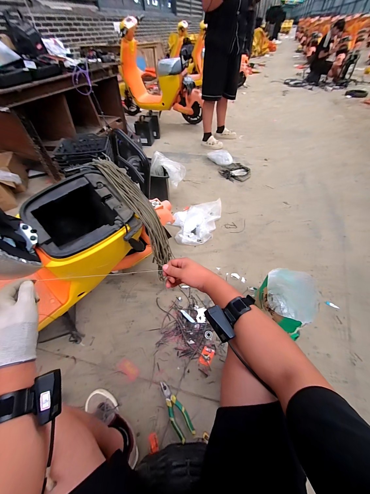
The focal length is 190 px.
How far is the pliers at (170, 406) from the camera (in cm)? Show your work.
Edges: (165, 382), (191, 433)
Physical span across the view ≈ 21.5 cm
Span in pixels = √((191 - 165)² + (433 - 382)²) = 57 px
Distance from the camera = focal length · physical span / span in pixels = 190 · 21.5 / 57 = 71.7 cm
